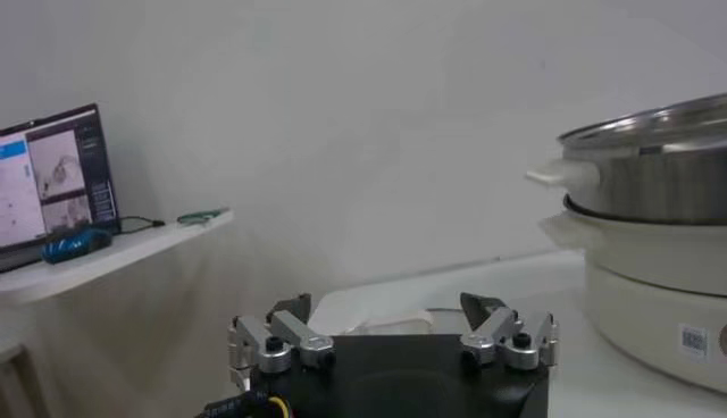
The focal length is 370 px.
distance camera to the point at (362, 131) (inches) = 27.3
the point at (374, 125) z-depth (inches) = 27.0
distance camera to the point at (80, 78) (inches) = 30.9
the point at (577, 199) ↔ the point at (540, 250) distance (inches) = 13.0
